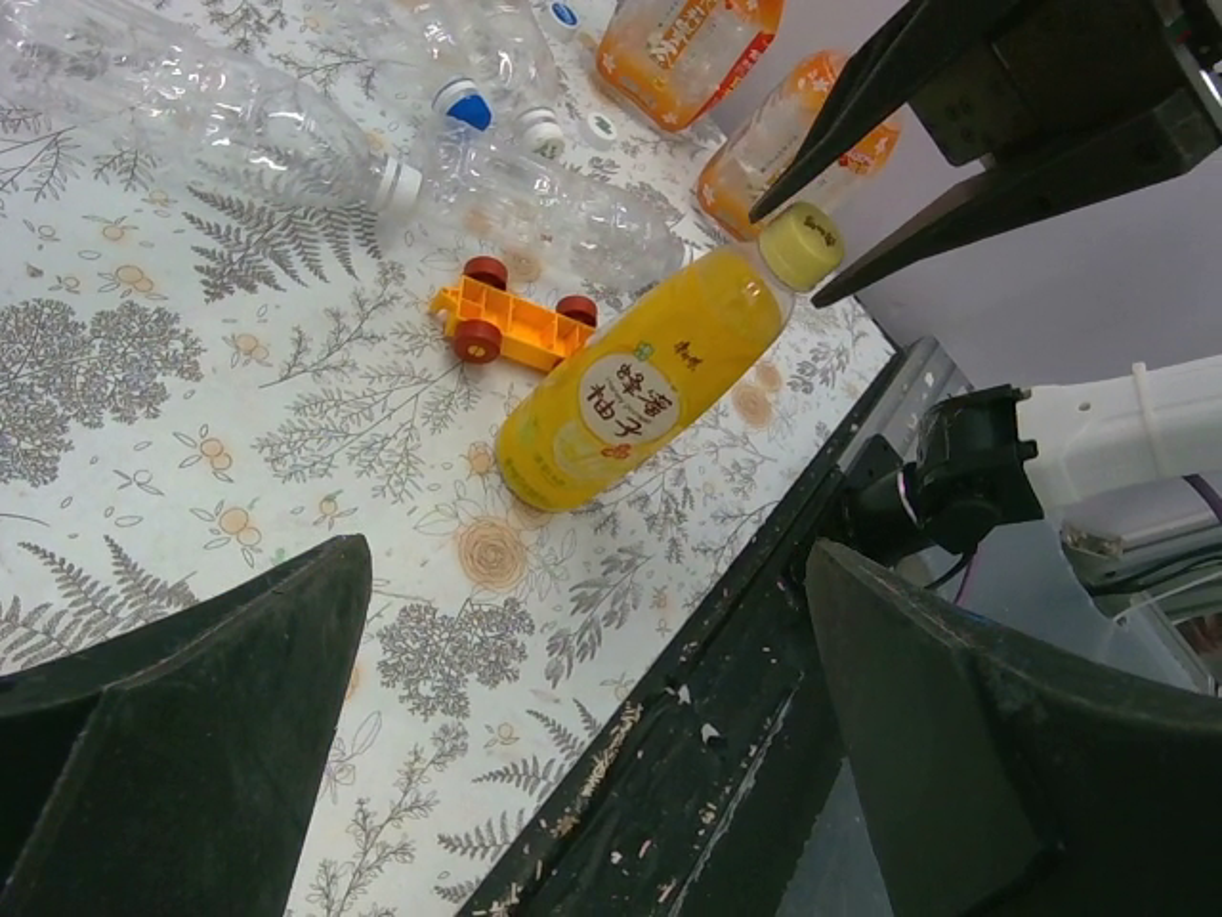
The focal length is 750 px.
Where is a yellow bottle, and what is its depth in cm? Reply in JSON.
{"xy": [646, 377], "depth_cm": 32.9}
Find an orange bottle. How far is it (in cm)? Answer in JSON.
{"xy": [673, 56], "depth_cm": 60.0}
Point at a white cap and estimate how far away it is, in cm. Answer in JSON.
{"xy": [600, 134], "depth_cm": 59.4}
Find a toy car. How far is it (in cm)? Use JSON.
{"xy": [493, 323], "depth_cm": 42.5}
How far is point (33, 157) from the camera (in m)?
0.354
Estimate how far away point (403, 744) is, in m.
0.339
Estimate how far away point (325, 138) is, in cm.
41.3
